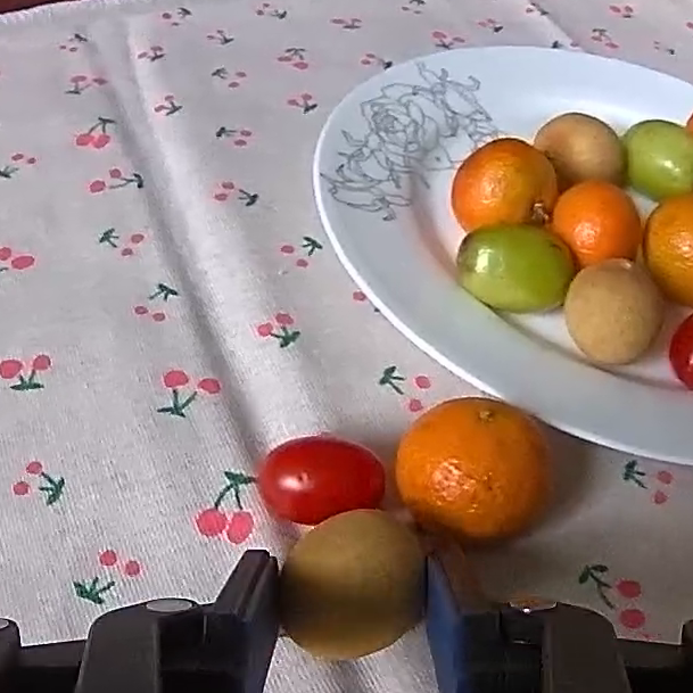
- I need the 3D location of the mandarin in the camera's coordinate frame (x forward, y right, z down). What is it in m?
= (0.176, 0.023, 0.022)
